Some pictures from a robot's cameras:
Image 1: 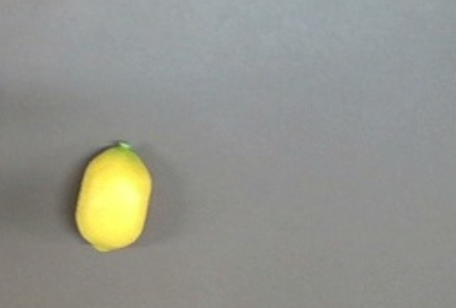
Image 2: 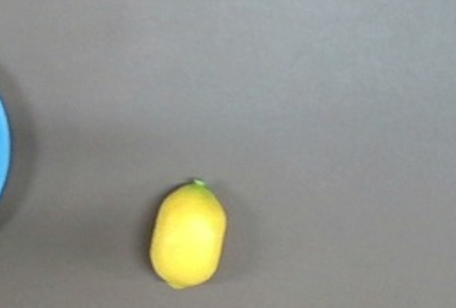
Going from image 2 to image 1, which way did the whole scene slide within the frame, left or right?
Left
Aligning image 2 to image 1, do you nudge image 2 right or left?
Left
